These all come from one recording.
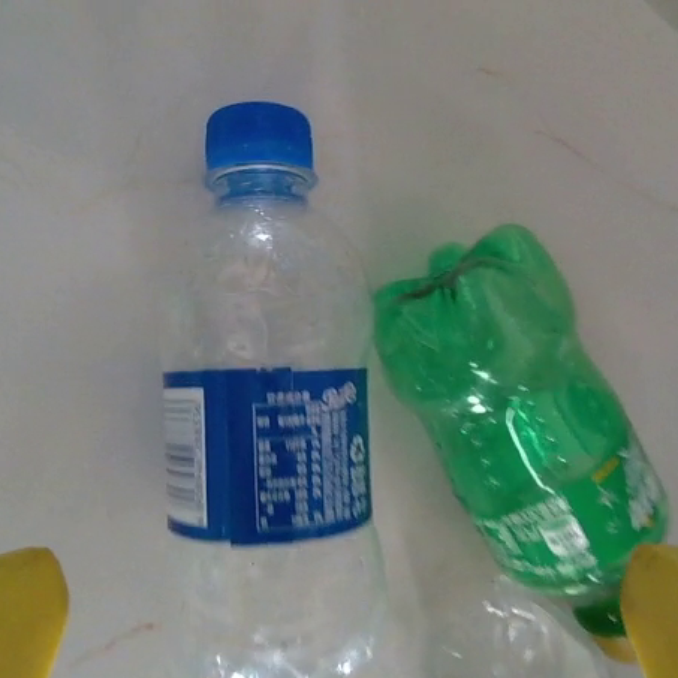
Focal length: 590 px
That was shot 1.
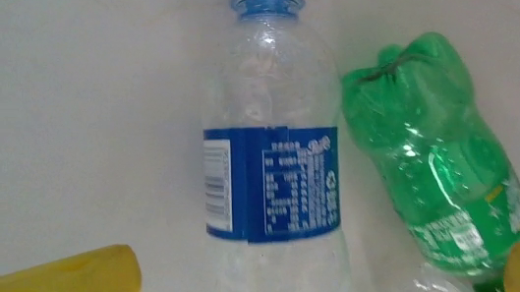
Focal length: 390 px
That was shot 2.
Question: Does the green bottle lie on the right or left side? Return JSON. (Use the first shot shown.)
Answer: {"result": "right"}

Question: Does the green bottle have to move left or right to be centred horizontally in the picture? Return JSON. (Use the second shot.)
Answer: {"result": "left"}

